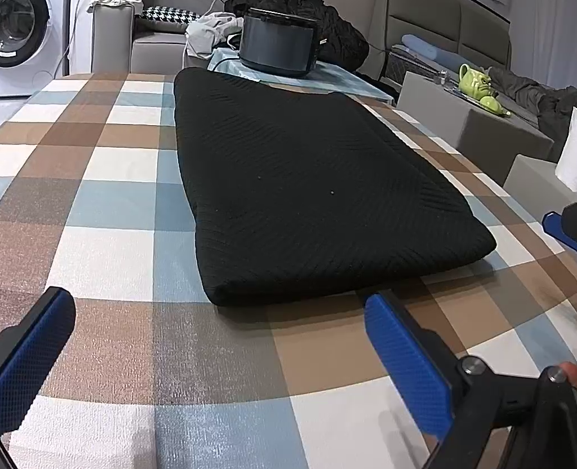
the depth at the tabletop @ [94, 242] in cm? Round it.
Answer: 22
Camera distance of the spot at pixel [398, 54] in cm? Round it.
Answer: 257
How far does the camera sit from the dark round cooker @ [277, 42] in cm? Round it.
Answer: 114
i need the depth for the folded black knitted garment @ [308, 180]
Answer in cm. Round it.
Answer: 32
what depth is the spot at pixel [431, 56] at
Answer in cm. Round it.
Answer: 236
